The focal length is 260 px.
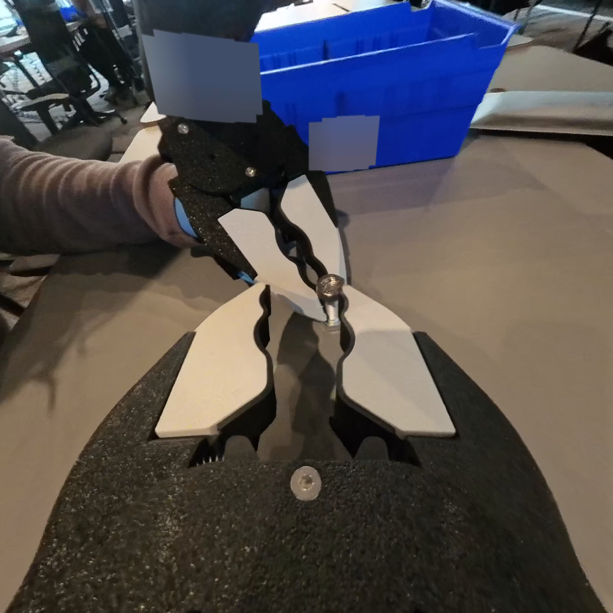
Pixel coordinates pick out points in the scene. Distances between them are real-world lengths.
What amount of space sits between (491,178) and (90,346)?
401mm

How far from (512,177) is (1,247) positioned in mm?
535

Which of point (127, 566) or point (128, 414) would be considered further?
point (128, 414)

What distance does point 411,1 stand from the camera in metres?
2.477

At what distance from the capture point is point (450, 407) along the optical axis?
0.066m

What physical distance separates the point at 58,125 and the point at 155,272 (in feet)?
12.431

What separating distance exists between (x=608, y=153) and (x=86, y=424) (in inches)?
20.61

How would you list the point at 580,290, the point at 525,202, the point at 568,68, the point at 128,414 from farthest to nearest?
the point at 568,68, the point at 525,202, the point at 580,290, the point at 128,414

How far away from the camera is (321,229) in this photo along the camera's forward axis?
6.68 inches

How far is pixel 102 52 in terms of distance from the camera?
9.589 ft

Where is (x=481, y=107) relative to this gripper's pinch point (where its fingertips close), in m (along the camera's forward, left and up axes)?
(0.182, -0.222, 0.242)

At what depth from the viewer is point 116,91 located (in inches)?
127.72

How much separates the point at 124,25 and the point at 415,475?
5.094 meters

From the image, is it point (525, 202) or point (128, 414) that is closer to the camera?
point (128, 414)

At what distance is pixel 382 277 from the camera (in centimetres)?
20.8

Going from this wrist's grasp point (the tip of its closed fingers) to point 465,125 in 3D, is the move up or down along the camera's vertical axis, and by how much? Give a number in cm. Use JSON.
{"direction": "up", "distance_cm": 17.5}

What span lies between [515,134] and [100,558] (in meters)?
0.458

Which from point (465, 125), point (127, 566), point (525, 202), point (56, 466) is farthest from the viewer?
point (465, 125)

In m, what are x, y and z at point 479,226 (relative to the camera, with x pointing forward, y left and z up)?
(0.226, -0.152, 0.070)

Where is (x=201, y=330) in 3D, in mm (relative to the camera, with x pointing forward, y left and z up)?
(93, 38, -9)

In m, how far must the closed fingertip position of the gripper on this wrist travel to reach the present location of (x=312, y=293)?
0.023

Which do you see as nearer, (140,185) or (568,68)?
(140,185)

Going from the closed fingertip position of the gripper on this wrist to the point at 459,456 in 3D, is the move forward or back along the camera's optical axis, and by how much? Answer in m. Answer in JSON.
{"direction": "back", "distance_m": 0.086}

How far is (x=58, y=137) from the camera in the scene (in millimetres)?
1423

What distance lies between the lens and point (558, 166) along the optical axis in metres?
0.261

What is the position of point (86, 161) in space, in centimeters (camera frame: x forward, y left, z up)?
(23.8, 20.4, 13.4)

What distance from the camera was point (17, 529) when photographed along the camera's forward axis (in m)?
0.139
